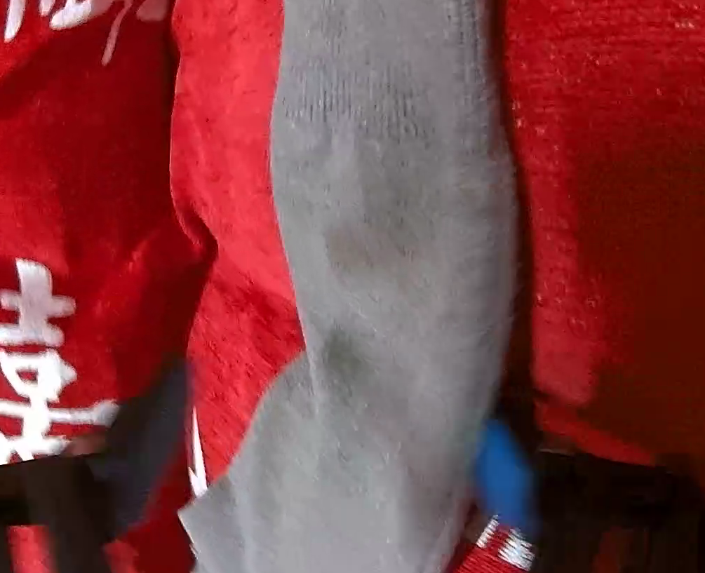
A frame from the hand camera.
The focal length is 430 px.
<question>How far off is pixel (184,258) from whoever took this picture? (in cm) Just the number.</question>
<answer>28.9</answer>
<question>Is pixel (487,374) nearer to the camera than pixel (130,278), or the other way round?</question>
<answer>pixel (487,374)</answer>
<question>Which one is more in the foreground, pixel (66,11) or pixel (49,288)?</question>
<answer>pixel (66,11)</answer>
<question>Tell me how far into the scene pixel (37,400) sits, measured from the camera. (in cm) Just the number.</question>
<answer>25.0</answer>
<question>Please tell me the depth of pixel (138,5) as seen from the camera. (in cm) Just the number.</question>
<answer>21.2</answer>
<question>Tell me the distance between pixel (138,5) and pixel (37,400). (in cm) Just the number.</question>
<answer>28.9</answer>
